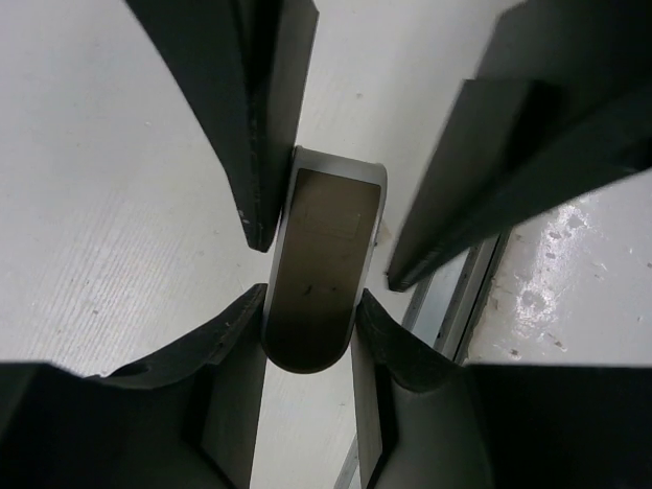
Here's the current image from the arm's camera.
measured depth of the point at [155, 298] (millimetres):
267
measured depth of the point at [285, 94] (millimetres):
81
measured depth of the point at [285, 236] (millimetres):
111
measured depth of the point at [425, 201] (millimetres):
101
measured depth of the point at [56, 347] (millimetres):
257
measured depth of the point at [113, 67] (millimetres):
272
